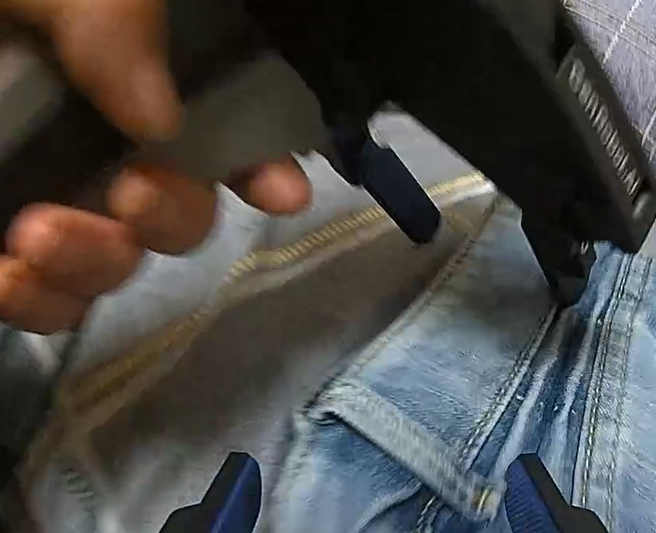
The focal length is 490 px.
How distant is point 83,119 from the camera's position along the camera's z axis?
0.079m

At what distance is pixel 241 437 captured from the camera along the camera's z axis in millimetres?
157

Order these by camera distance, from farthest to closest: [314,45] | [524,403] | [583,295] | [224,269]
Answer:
1. [224,269]
2. [583,295]
3. [524,403]
4. [314,45]

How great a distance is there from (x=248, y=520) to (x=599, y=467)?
0.311 feet

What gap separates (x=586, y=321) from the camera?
0.498 ft

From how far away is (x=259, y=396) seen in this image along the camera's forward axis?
0.169m

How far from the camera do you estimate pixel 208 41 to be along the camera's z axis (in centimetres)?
8.9

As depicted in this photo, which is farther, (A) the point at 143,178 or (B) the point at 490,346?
(B) the point at 490,346

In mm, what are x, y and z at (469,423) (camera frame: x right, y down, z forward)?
(39, 43, 128)

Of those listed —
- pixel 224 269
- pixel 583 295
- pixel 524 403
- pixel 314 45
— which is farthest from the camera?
pixel 224 269

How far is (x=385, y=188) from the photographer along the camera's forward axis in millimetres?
200

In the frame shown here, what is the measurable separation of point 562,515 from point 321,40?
0.103 metres

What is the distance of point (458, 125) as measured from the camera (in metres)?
0.101

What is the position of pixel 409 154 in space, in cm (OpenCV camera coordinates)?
(5.3, -7.5, 31.8)

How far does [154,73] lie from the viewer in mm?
75

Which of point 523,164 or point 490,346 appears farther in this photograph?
point 490,346

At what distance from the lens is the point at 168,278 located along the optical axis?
8.02 inches

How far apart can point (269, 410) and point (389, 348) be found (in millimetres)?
51

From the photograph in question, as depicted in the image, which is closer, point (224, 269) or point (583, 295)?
point (583, 295)

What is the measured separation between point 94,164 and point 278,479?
0.363ft

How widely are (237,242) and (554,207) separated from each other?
0.147 metres

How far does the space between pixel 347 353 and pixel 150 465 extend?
83mm

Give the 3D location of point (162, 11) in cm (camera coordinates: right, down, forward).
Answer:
(-2.9, -4.5, 7.4)
